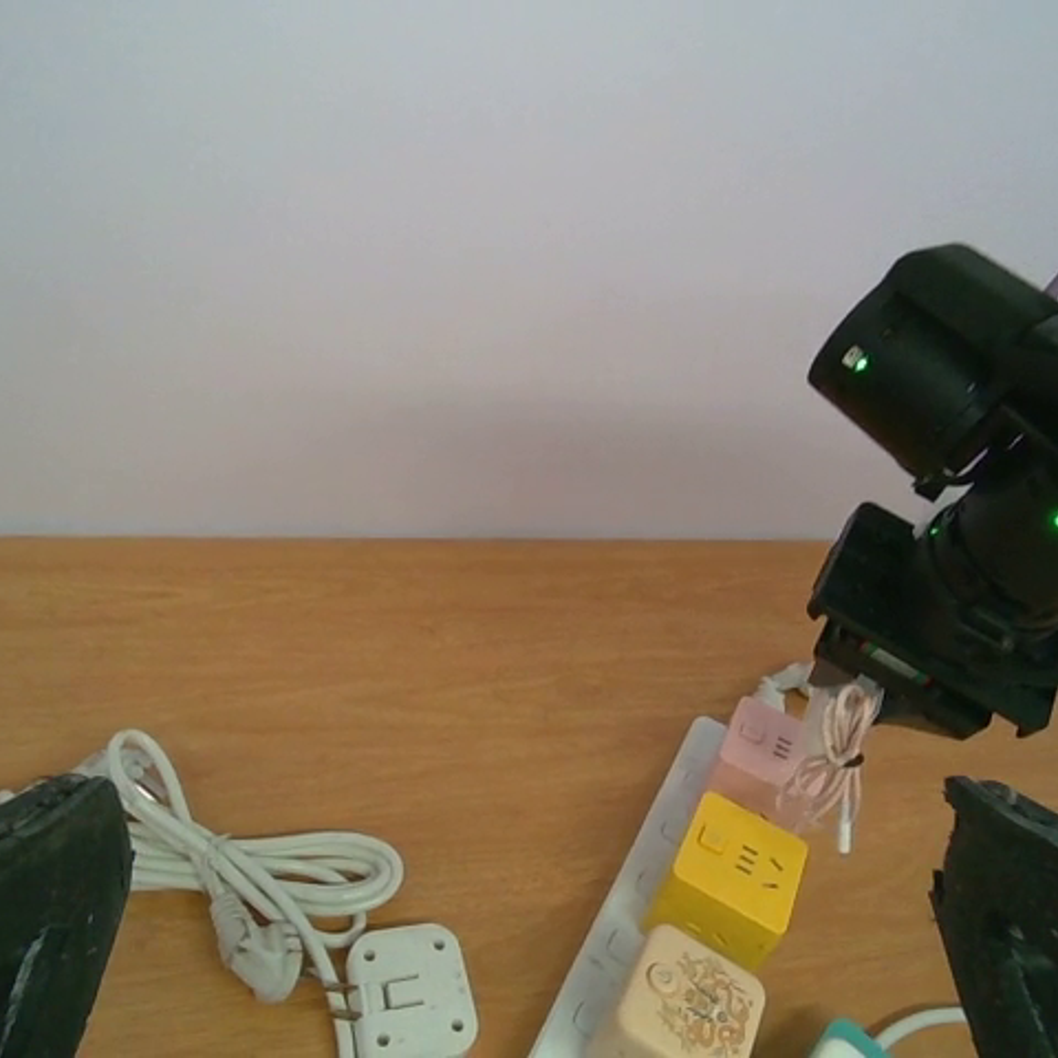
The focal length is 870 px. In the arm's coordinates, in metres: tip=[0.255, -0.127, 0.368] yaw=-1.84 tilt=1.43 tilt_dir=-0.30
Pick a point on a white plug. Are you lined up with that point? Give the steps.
White plug: at (408, 986)
Going straight down, the gripper lands: below the picture
Offset right in the picture ≈ 0.018 m
Offset up in the picture ≈ 0.158 m
Picture right, in the arm's axes = (cos(yaw), sin(yaw)) = (cos(-1.84), sin(-1.84)) = (-0.266, -0.964)
Picture up, in the arm's axes = (-sin(yaw), cos(yaw)) = (0.964, -0.266)
Move = offset right * picture right + offset up * picture up = 0.018 * (-0.266, -0.964) + 0.158 * (0.964, -0.266) = (0.148, -0.059) m
Goal = tip + move = (0.255, -0.127) + (0.148, -0.059) = (0.403, -0.186) m
Length of the move = sqrt(0.148^2 + (-0.059)^2) = 0.159 m
Lined up (within 0.02 m)? 0.159 >= 0.02, so no
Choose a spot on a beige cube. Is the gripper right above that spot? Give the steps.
Beige cube: at (688, 1003)
Going straight down, the gripper lands: below the picture
Offset right in the picture ≈ 0.131 m
Offset up in the picture ≈ 0.128 m
Picture right, in the arm's axes = (cos(yaw), sin(yaw)) = (cos(-1.84), sin(-1.84)) = (-0.266, -0.964)
Picture up, in the arm's axes = (-sin(yaw), cos(yaw)) = (0.964, -0.266)
Move = offset right * picture right + offset up * picture up = 0.131 * (-0.266, -0.964) + 0.128 * (0.964, -0.266) = (0.089, -0.160) m
Goal = tip + move = (0.255, -0.127) + (0.089, -0.160) = (0.344, -0.287) m
Length of the move = sqrt(0.089^2 + (-0.160)^2) = 0.183 m
Lined up (within 0.02 m)? 0.183 >= 0.02, so no
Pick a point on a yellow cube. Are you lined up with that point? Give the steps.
Yellow cube: at (728, 891)
Going straight down, the gripper lands: below the picture
Offset right in the picture ≈ 0.158 m
Offset up in the picture ≈ 0.185 m
Picture right, in the arm's axes = (cos(yaw), sin(yaw)) = (cos(-1.84), sin(-1.84)) = (-0.266, -0.964)
Picture up, in the arm's axes = (-sin(yaw), cos(yaw)) = (0.964, -0.266)
Move = offset right * picture right + offset up * picture up = 0.158 * (-0.266, -0.964) + 0.185 * (0.964, -0.266) = (0.136, -0.202) m
Goal = tip + move = (0.255, -0.127) + (0.136, -0.202) = (0.391, -0.329) m
Length of the move = sqrt(0.136^2 + (-0.202)^2) = 0.244 m
Lined up (within 0.02 m)? 0.244 >= 0.02, so no
